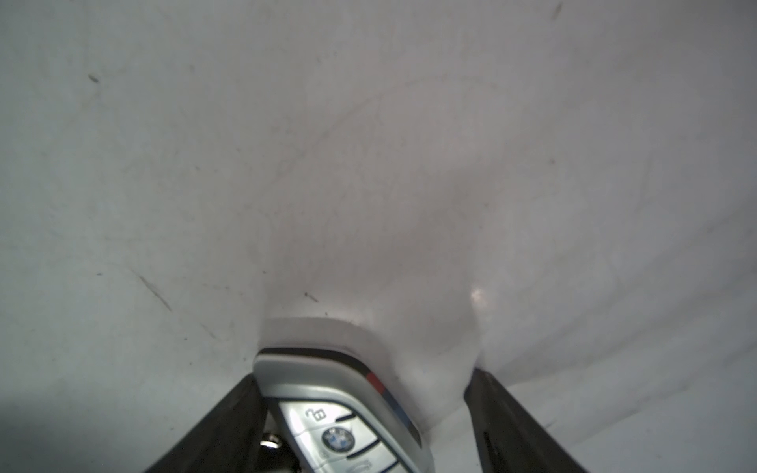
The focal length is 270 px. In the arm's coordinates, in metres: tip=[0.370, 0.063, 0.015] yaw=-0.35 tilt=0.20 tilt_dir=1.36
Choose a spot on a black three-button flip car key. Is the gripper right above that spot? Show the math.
Black three-button flip car key: pixel (311, 414)
Spot straight below the gripper: (372, 387)
Error right in the image: about -0.018 m
Error up in the image: about 0.001 m
Image right, in the arm's axes = (cos(yaw), sin(yaw)) = (cos(-0.35), sin(-0.35)) = (0.939, -0.343)
Image up, in the arm's axes = (-sin(yaw), cos(yaw)) = (0.343, 0.939)
Move = error right * image right + error up * image up = -0.018 * (0.939, -0.343) + 0.001 * (0.343, 0.939) = (-0.017, 0.007) m
Goal = tip + move = (0.370, 0.063) + (-0.017, 0.007) = (0.353, 0.070) m
Length of the move = sqrt((-0.017)^2 + 0.007^2) = 0.018 m
Lined up (within 0.02 m)? 0.018 < 0.02, so yes
